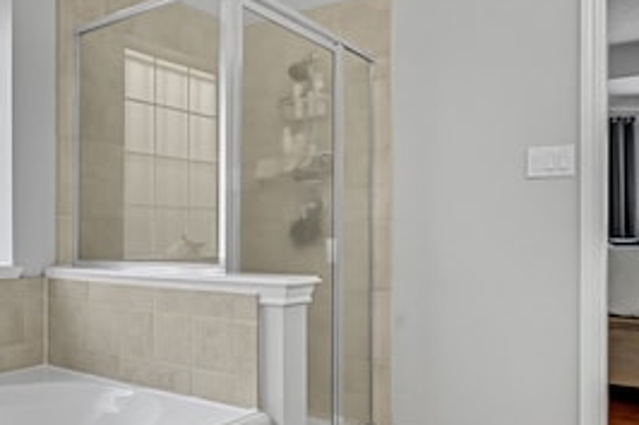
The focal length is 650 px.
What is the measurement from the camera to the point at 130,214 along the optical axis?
7.91 feet

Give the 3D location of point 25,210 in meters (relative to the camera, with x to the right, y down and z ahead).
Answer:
(-1.11, -0.01, 2.29)

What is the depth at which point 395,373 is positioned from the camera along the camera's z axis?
299 cm

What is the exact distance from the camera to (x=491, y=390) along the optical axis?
9.23 feet

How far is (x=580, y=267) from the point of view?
2669 mm

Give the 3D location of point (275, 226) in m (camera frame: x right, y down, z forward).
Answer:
(-0.19, 0.06, 2.47)

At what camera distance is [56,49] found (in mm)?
2431

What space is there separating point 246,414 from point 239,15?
1.36 meters

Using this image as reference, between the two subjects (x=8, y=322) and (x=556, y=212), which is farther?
(x=556, y=212)

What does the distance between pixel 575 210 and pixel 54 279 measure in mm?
1983

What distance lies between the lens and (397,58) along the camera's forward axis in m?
3.06

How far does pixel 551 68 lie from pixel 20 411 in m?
2.33

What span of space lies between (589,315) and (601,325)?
66 mm

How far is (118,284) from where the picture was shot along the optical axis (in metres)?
2.13

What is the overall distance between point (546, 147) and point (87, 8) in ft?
6.20

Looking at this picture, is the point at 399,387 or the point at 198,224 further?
the point at 399,387

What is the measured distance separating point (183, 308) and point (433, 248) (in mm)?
1341

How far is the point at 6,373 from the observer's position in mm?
2163

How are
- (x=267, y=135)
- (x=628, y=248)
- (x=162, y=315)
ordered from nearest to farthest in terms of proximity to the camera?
1. (x=162, y=315)
2. (x=267, y=135)
3. (x=628, y=248)

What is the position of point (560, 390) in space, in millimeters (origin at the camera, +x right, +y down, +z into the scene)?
(888, 691, 2691)

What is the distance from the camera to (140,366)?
2.04 meters

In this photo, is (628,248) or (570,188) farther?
(628,248)

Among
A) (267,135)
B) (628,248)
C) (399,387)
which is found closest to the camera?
(267,135)
